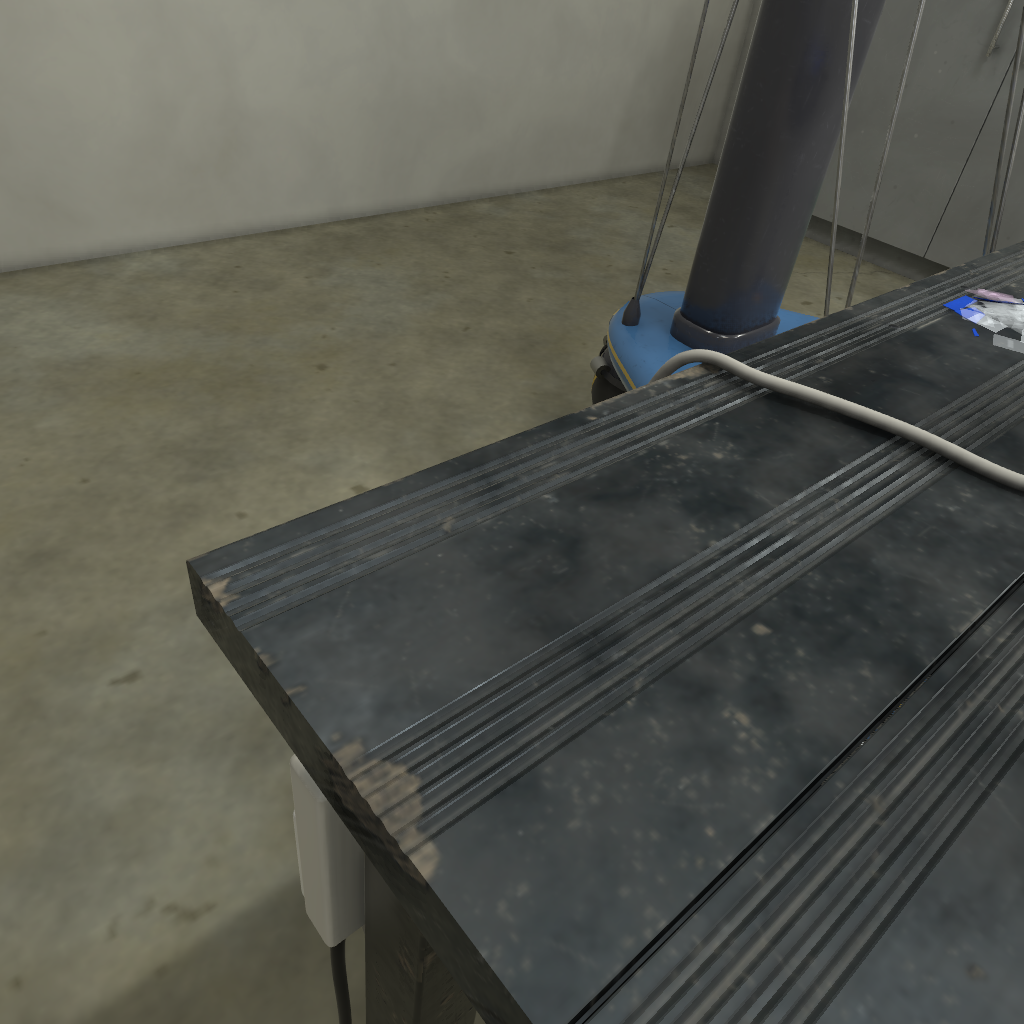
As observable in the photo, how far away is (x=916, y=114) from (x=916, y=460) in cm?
225.6

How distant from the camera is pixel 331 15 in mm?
1897

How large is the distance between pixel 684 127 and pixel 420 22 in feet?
4.141

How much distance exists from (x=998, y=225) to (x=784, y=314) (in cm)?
37.3

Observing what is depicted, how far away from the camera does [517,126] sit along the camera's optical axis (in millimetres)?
2435

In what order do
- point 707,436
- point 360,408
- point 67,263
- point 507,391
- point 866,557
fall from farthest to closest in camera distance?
point 67,263 > point 507,391 > point 360,408 > point 707,436 > point 866,557

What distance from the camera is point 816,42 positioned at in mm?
941

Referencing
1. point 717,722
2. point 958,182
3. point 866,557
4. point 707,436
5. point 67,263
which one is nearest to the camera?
point 717,722

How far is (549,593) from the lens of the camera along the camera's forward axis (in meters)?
0.285

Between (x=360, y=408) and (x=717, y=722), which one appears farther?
(x=360, y=408)

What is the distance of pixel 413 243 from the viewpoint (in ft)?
7.011

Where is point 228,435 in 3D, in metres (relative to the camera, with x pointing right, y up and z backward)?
(-0.488, 0.132, -1.357)

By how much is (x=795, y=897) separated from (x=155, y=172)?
205.7 centimetres

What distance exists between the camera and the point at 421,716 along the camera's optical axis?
0.238 meters

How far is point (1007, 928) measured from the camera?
207 mm

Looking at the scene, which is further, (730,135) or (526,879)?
(730,135)

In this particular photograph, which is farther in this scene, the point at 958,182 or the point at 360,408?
the point at 958,182

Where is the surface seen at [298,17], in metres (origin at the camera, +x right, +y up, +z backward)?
(-0.501, 1.161, -1.850)

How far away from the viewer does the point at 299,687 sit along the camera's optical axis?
0.791ft

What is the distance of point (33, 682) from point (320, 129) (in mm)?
1620

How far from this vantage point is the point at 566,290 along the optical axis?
200.6 cm

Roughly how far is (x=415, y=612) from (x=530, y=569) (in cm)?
4.8

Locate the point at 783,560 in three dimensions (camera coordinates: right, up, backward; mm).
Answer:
(109, -19, -316)
